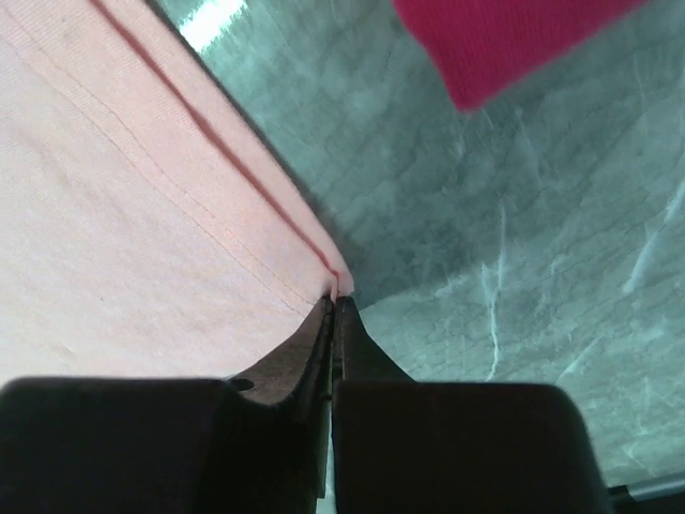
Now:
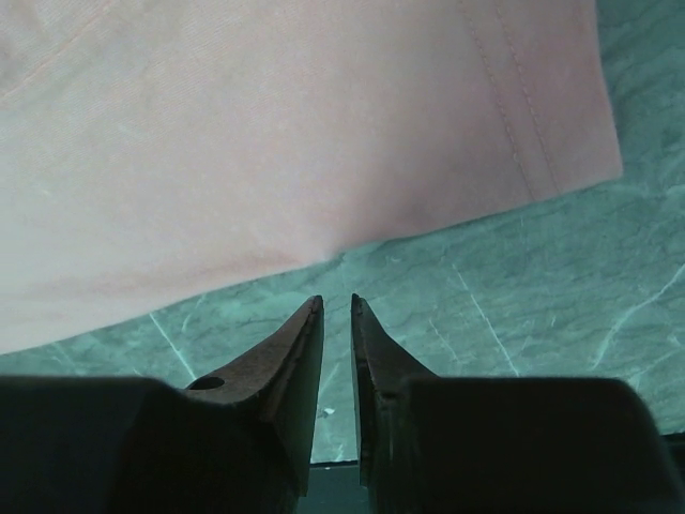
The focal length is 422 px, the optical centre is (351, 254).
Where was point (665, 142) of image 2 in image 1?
[405, 260]
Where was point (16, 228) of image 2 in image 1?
out of view
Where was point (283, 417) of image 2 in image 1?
on the gripper
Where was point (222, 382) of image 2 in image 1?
on the gripper
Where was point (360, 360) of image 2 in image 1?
on the gripper
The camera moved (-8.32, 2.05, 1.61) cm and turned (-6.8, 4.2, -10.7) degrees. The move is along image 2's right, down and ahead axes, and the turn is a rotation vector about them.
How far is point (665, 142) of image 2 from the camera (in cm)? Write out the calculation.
In image 1: (405, 260)
Lens distortion: small
Without the rotation = (405, 260) rotated by (6.8, -4.2, 10.7) degrees = (377, 217)
Parallax in x = 377 - 665 = -288 px
Pixels from centre = 377 - 351 = 26 px
Depth = (focal length * move right - pixels from centre * move ahead) / parallax = (422 * (-8.32) - 26 * 1.61) / (-288) = (-3511.04 - 41.86) / (-288) = -3552.9 / (-288) = 12.3 cm
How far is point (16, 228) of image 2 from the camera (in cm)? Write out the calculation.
In image 1: out of view, so can't triangulate
Depth by eye: about 18.1 cm
